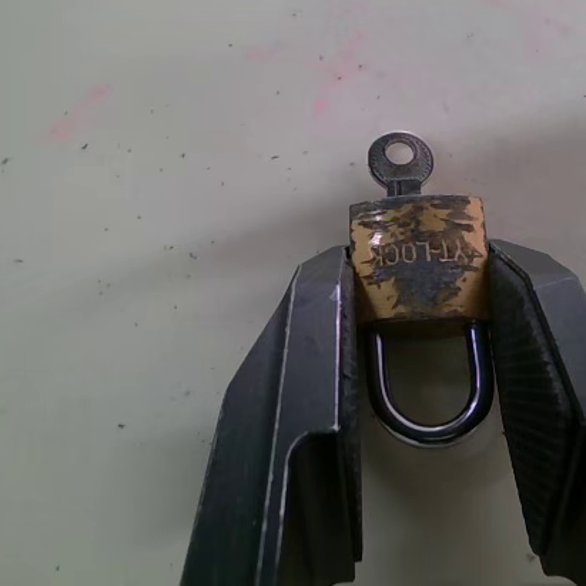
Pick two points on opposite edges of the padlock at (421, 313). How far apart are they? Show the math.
Real size ≈ 5.4 cm
Endpoints: (413, 136), (428, 446)
Apparent size = √((428 − 413)² + (446 − 136)²) = 310 px
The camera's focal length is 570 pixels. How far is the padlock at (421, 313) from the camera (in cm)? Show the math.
Distance from the camera = focal length × real size / apparent size = 570 × 5.4 / 310 = 9.9 cm
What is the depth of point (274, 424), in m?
0.062
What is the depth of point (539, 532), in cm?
6.9
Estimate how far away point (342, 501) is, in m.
0.066
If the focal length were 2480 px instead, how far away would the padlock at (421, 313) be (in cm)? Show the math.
Distance from the camera = focal length × real size / apparent size = 2480 × 5.4 / 310 = 43.2 cm
